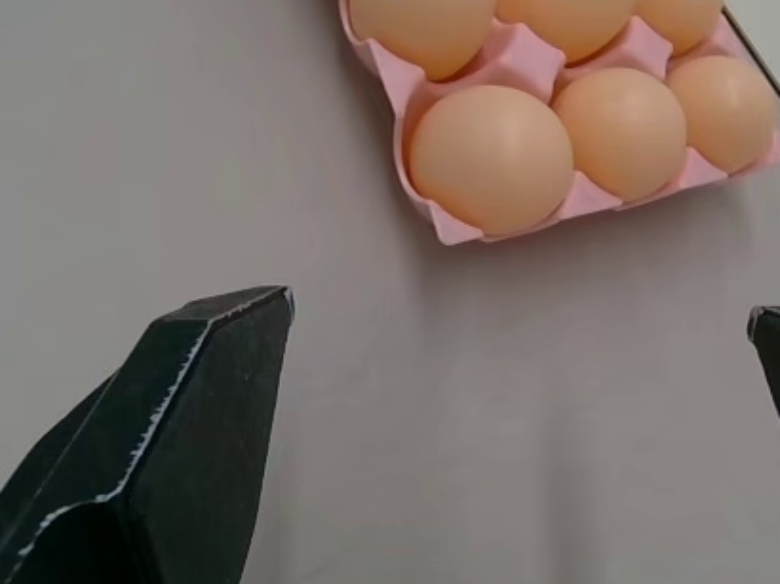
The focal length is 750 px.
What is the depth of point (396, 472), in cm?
17.6
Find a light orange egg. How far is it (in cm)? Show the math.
Position in the image: (725, 97)
Edges: (711, 57), (747, 163)
Size in pixels = √((747 − 711)² + (163 − 57)²) = 112 px
Physical size ≈ 3.5 cm
Distance = focal length × physical size / size in pixels = 750 × 3.5 / 112 = 23.4 cm
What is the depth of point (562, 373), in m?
0.207
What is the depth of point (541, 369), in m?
0.205
